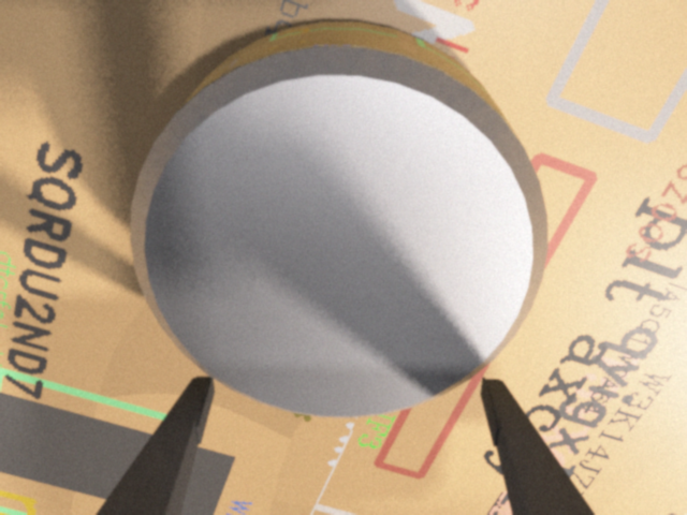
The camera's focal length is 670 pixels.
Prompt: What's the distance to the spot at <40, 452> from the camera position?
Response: 20.8 cm

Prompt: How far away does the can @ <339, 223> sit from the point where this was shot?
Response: 12.9 cm

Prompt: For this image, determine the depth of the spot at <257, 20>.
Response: 14.5 cm

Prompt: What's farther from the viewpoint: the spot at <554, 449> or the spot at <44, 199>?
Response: the spot at <554, 449>

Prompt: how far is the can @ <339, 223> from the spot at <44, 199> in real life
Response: 8.3 cm

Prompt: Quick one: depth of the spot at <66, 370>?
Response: 19.2 cm

